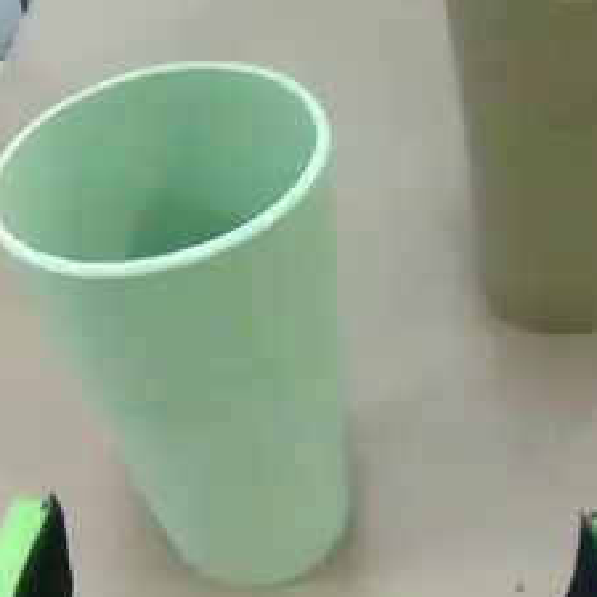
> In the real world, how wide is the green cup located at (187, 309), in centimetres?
Something like 7.4 cm.
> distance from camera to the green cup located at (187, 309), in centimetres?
Roughly 21.3 cm.
